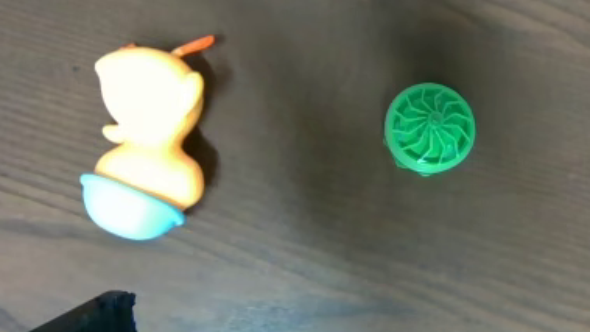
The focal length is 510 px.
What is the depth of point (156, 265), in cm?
28.1
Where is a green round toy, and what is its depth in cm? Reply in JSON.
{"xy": [431, 131], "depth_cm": 28.2}
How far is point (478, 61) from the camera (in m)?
0.326
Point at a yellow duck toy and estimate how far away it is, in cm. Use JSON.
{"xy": [143, 184], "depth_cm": 25.0}
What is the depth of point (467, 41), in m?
0.329
